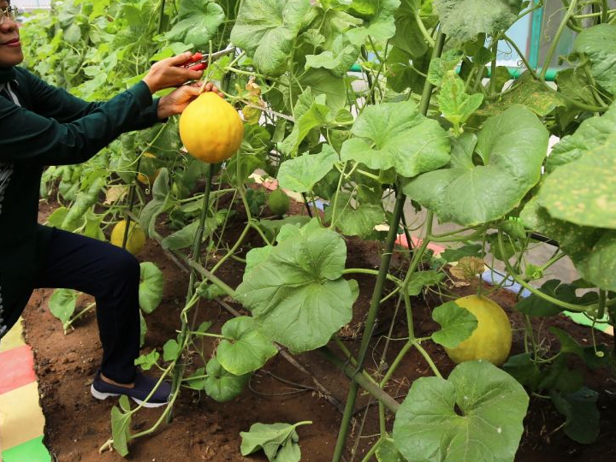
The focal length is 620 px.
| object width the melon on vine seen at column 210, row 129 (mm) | 152 |
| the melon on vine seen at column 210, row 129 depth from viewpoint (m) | 1.326 |
